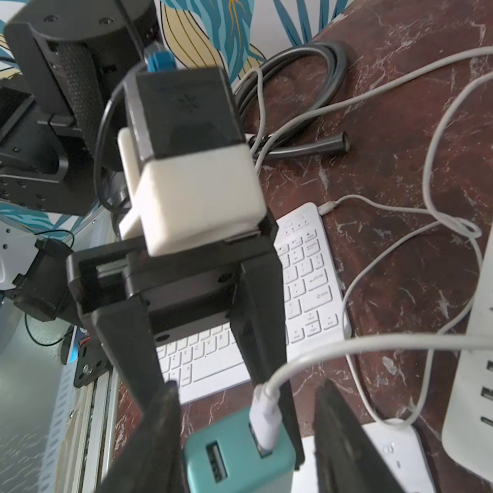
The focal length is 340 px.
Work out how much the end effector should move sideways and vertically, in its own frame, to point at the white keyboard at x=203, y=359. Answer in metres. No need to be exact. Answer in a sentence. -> Go 0.04 meters left and 0.21 meters down.
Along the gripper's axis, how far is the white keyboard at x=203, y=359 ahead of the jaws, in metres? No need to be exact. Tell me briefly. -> Approximately 0.19 meters.
